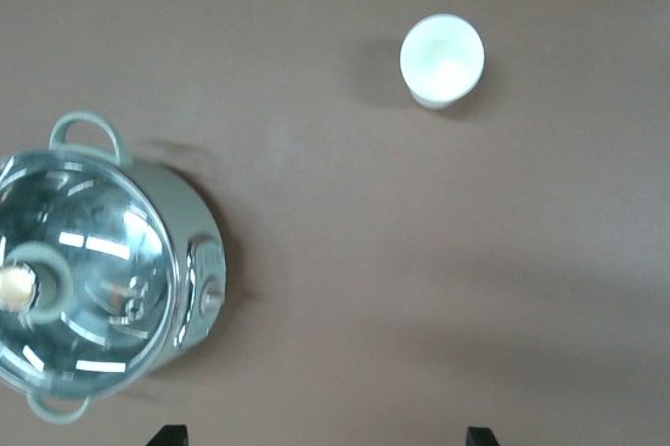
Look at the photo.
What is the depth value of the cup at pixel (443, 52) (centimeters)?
46.4
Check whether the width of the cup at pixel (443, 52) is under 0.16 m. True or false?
True
